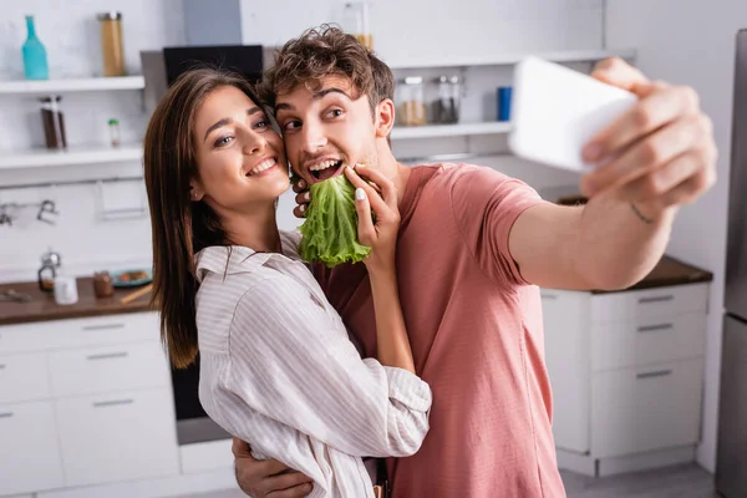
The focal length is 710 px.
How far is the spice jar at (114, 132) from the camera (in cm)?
360.0
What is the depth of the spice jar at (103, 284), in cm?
339.1
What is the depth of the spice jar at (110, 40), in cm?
352.3
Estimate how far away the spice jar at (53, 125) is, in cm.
353.1
